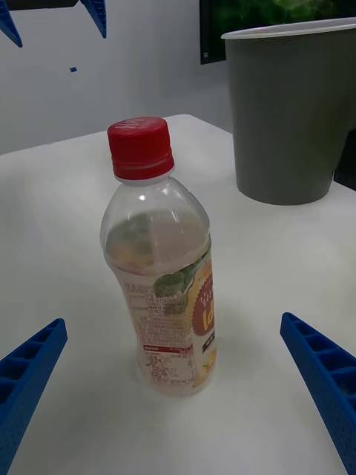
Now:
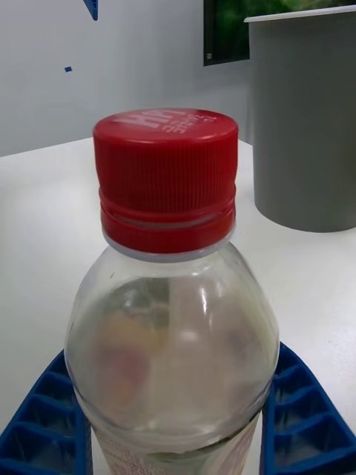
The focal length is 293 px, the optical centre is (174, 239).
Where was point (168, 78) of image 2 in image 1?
[168, 76]
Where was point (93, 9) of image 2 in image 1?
[103, 30]
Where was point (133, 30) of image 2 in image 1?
[134, 31]
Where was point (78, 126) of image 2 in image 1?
[83, 123]
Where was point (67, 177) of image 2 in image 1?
[78, 166]
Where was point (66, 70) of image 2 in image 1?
[71, 70]
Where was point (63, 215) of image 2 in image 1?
[77, 196]
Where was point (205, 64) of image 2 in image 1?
[201, 63]
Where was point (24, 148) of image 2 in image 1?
[32, 143]
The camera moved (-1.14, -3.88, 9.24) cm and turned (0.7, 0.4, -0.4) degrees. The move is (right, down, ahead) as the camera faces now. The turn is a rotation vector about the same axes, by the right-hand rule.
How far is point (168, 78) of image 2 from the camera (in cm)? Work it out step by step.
Match in image 1: (168, 76)
Lens distortion: small
Without the rotation = (168, 76) rotated by (-0.7, -0.4, 0.4) degrees = (167, 81)
Parallax in y = 81 − 78 = 3 px, too small to triangulate
Estimated depth ≈ 164.0 cm
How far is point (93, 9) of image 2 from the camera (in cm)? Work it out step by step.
Match in image 1: (103, 30)
Lens distortion: too large to triangulate
Estimated depth ≈ 31.5 cm
